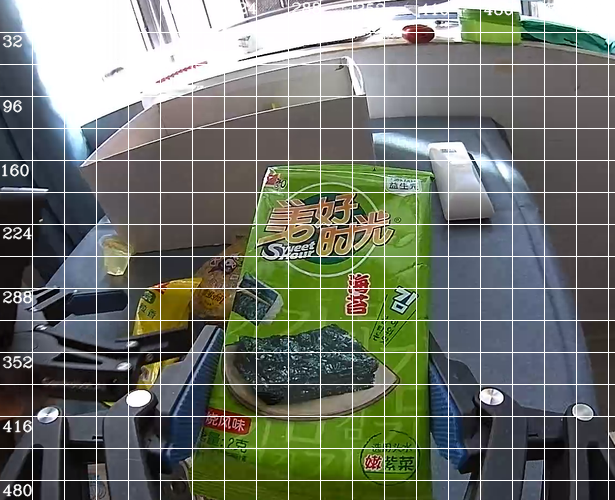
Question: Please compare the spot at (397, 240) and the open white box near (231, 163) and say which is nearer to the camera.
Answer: The spot at (397, 240).

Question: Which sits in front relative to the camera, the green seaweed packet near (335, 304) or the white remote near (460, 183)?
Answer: The green seaweed packet.

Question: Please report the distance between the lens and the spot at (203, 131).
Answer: 24.2 centimeters.

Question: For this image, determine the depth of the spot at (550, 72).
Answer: 35.5 centimeters.

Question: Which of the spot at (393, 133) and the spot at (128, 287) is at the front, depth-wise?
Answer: The spot at (128, 287).

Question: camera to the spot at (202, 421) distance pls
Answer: 8.9 centimeters.

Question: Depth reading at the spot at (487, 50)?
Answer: 37.3 centimeters.

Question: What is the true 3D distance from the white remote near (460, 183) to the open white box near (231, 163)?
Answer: 19.6 centimeters.

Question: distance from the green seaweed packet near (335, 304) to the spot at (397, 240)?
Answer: 3.3 centimeters.

